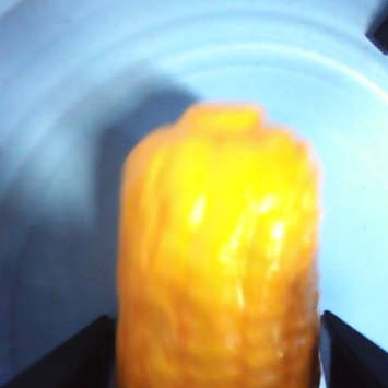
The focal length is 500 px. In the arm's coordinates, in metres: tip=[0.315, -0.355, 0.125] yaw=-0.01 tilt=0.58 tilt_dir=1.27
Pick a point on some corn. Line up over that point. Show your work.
Corn: at (216, 307)
Spot straight below the gripper: (222, 327)
Error right in the picture: about -0.005 m
Error up in the picture: about 0.005 m
Picture right, in the arm's axes = (cos(yaw), sin(yaw)) = (cos(-0.01), sin(-0.01)) = (1.000, -0.010)
Picture up, in the arm's axes = (-sin(yaw), cos(yaw)) = (0.010, 1.000)
Move = error right * picture right + error up * picture up = -0.005 * (1.000, -0.010) + 0.005 * (0.010, 1.000) = (-0.005, 0.005) m
Goal = tip + move = (0.315, -0.355) + (-0.005, 0.005) = (0.310, -0.350) m
Distance to move = sqrt((-0.005)^2 + 0.005^2) = 0.007 m
Lined up before the move (within 0.02 m)? 0.007 < 0.02, so yes
